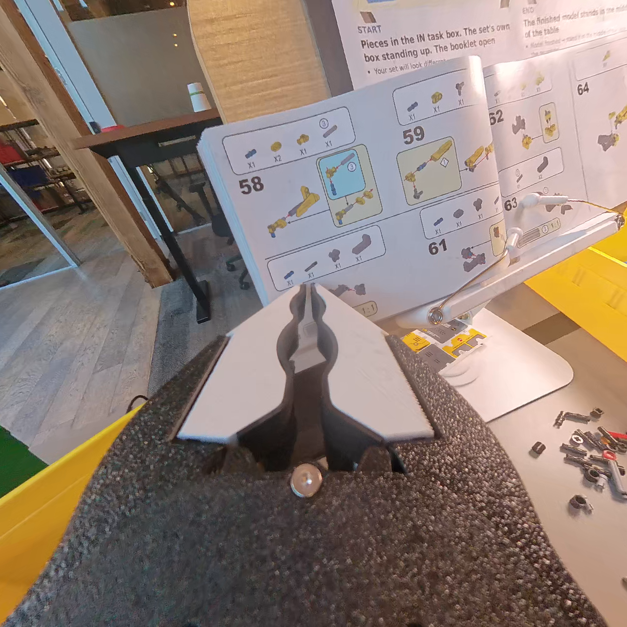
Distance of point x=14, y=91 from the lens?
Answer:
141.8 inches.
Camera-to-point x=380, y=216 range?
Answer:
6.1 inches.
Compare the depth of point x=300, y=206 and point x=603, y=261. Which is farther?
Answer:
Point x=603, y=261.
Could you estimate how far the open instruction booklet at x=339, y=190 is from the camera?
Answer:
5.8 inches.
